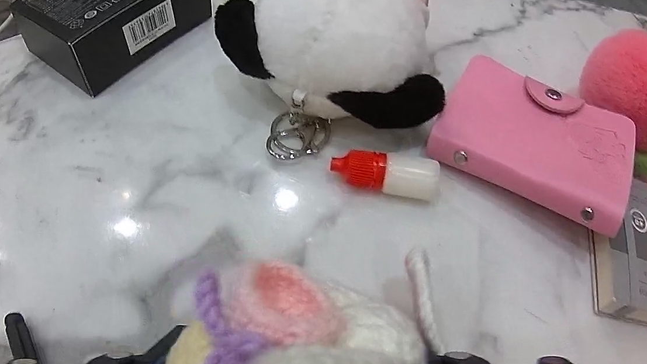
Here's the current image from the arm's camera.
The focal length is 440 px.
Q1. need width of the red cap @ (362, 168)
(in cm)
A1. 1.7 cm

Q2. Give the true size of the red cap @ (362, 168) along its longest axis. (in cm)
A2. 2.5 cm

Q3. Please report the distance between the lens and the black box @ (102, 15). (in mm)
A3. 205 mm

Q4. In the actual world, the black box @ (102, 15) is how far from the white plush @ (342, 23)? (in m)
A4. 0.136 m

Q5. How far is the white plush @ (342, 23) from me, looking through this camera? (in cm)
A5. 17.0 cm

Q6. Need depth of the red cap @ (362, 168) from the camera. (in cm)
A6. 19.0 cm

